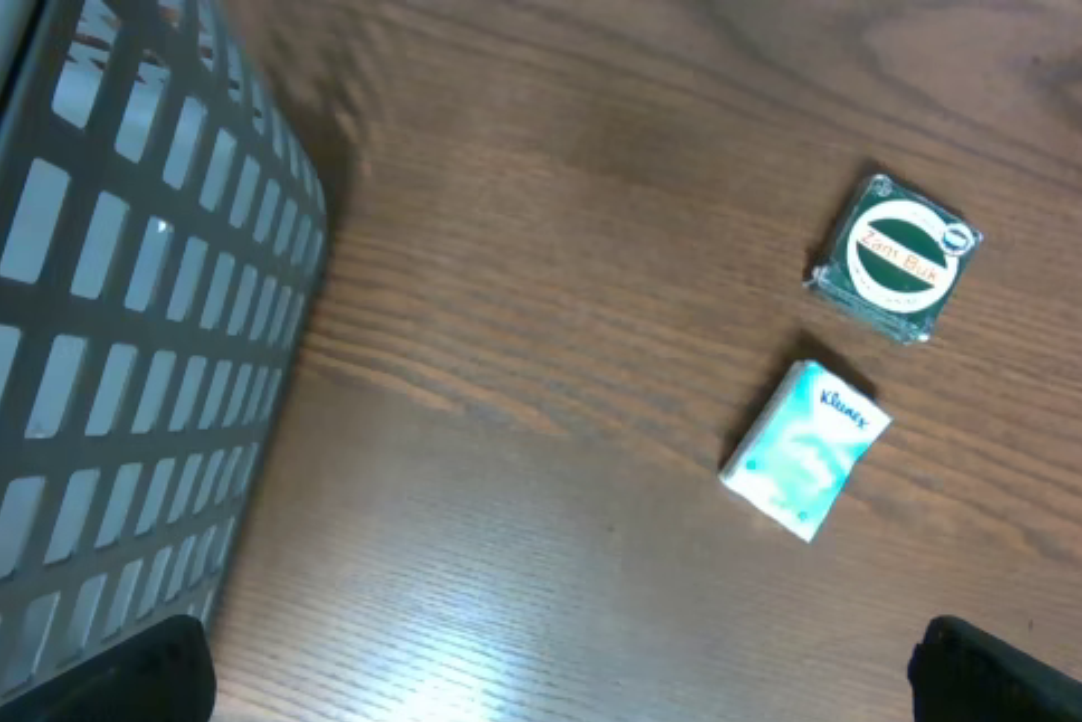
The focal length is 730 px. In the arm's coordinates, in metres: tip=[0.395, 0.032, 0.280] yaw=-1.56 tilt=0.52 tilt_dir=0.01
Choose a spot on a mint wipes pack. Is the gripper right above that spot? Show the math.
Mint wipes pack: pixel (821, 423)
Spot straight below the gripper: (554, 504)
Gap right in the picture ≈ 0.128 m
Gap up in the picture ≈ 0.042 m
Picture right, in the arm's axes = (cos(yaw), sin(yaw)) = (cos(-1.56), sin(-1.56)) = (0.011, -1.000)
Picture up, in the arm's axes = (-sin(yaw), cos(yaw)) = (1.000, 0.011)
Move = gap right * picture right + gap up * picture up = 0.128 * (0.011, -1.000) + 0.042 * (1.000, 0.011) = (0.043, -0.128) m
New position = tip + move = (0.395, 0.032) + (0.043, -0.128) = (0.438, -0.096) m
Length of the move = sqrt(0.043^2 + (-0.128)^2) = 0.135 m
Lined up (within 0.02 m)? 0.135 >= 0.02, so no
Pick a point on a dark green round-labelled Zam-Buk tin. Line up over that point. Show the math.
Dark green round-labelled Zam-Buk tin: pixel (904, 244)
Spot straight below the gripper: (554, 504)
Gap right in the picture ≈ 0.173 m
Gap up in the picture ≈ 0.130 m
Picture right, in the arm's axes = (cos(yaw), sin(yaw)) = (cos(-1.56), sin(-1.56)) = (0.011, -1.000)
Picture up, in the arm's axes = (-sin(yaw), cos(yaw)) = (1.000, 0.011)
Move = gap right * picture right + gap up * picture up = 0.173 * (0.011, -1.000) + 0.130 * (1.000, 0.011) = (0.132, -0.172) m
New position = tip + move = (0.395, 0.032) + (0.132, -0.172) = (0.527, -0.140) m
Length of the move = sqrt(0.132^2 + (-0.172)^2) = 0.217 m
Lined up before moving (within 0.02 m)? 0.217 >= 0.02, so no
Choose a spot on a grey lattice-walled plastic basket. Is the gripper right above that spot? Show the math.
Grey lattice-walled plastic basket: pixel (81, 209)
Spot straight below the gripper: (554, 504)
Gap right in the picture ≈ -0.111 m
Gap up in the picture ≈ 0.083 m
Picture right, in the arm's axes = (cos(yaw), sin(yaw)) = (cos(-1.56), sin(-1.56)) = (0.011, -1.000)
Picture up, in the arm's axes = (-sin(yaw), cos(yaw)) = (1.000, 0.011)
Move = gap right * picture right + gap up * picture up = -0.111 * (0.011, -1.000) + 0.083 * (1.000, 0.011) = (0.082, 0.112) m
New position = tip + move = (0.395, 0.032) + (0.082, 0.112) = (0.477, 0.144) m
Length of the move = sqrt(0.082^2 + 0.112^2) = 0.139 m
Lined up (within 0.02 m)? 0.139 >= 0.02, so no
